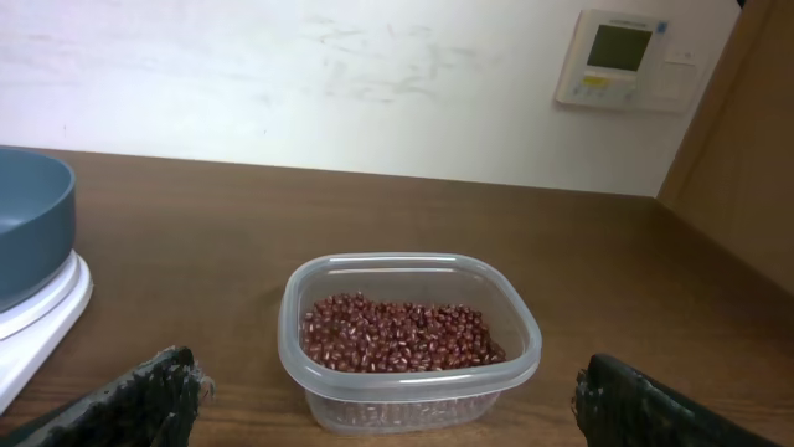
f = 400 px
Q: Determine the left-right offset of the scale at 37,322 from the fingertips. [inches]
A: Left 9.6in.
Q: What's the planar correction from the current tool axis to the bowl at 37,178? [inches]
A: Left 11.2in, down 1.1in.
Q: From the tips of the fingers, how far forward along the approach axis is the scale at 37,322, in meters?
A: 0.145m.
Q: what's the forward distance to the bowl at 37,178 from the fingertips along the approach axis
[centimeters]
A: 22.9cm.
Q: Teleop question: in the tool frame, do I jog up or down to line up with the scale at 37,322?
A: Down.
